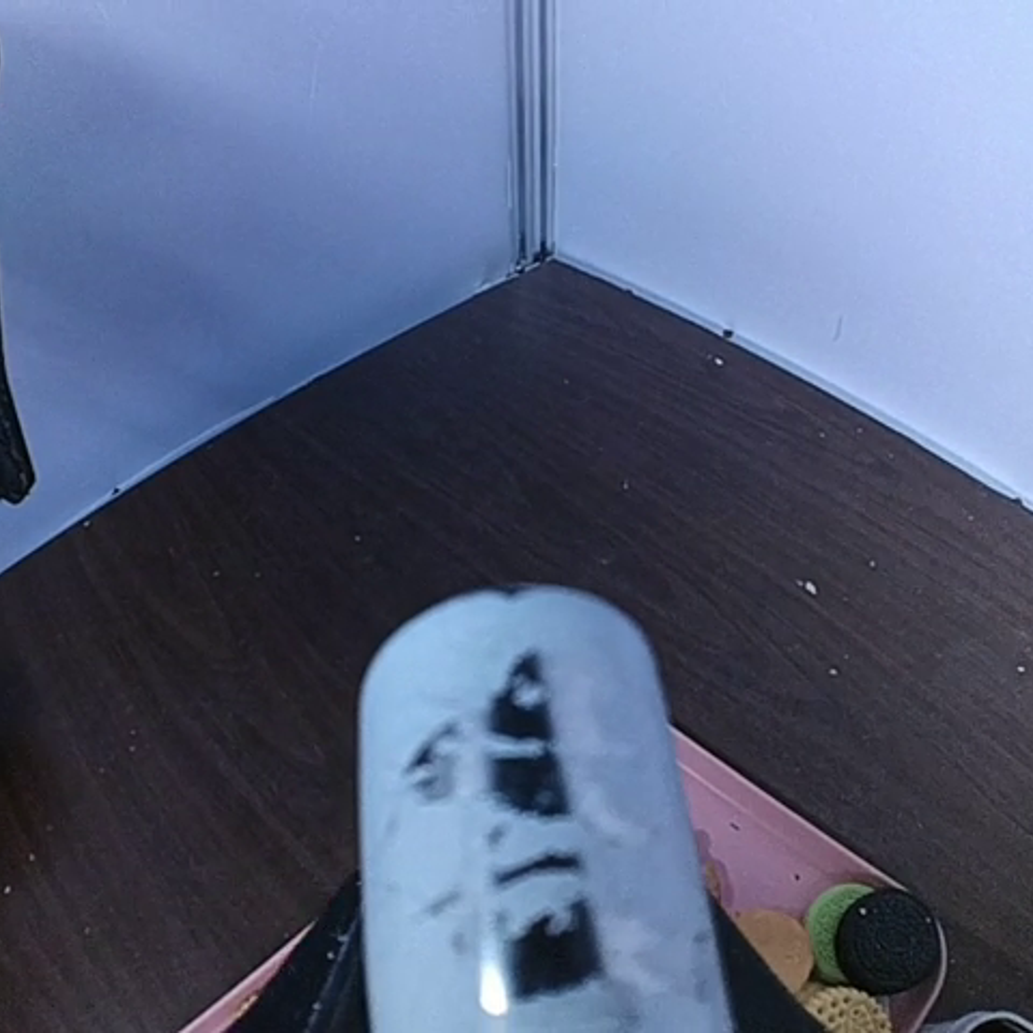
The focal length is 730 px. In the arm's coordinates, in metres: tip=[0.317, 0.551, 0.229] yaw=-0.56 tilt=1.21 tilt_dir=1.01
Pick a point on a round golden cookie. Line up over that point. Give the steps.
Round golden cookie: pixel (780, 937)
Going straight down, the gripper lands at: (521, 902)
Error right in the picture ~ 0.100 m
Error up in the picture ~ 0.027 m (as if seen from straight overhead; perspective puts the point's pixel below the landing spot)
Picture right, in the arm's axes = (cos(yaw), sin(yaw)) = (cos(-0.56), sin(-0.56)) = (0.847, -0.531)
Picture up, in the arm's axes = (-sin(yaw), cos(yaw)) = (0.531, 0.847)
Move = error right * picture right + error up * picture up = 0.100 * (0.847, -0.531) + 0.027 * (0.531, 0.847) = (0.099, -0.030) m
Goal = tip + move = (0.317, 0.551) + (0.099, -0.030) = (0.416, 0.521) m
Distance to move = sqrt(0.099**2 + (-0.030)**2) = 0.103 m
Already lined up (within 0.02 m)? 0.103 >= 0.02, so no
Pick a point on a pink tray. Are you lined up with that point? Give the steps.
Pink tray: pixel (784, 861)
Going straight down, the gripper lands at: (521, 902)
Error right in the picture ~ 0.112 m
Error up in the picture ~ 0.064 m
Picture right, in the arm's axes = (cos(yaw), sin(yaw)) = (cos(-0.56), sin(-0.56)) = (0.847, -0.531)
Picture up, in the arm's axes = (-sin(yaw), cos(yaw)) = (0.531, 0.847)
Move = error right * picture right + error up * picture up = 0.112 * (0.847, -0.531) + 0.064 * (0.531, 0.847) = (0.129, -0.005) m
Goal = tip + move = (0.317, 0.551) + (0.129, -0.005) = (0.446, 0.546) m
Distance to move = sqrt(0.129**2 + (-0.005)**2) = 0.129 m
Lined up (within 0.02 m)? 0.129 >= 0.02, so no
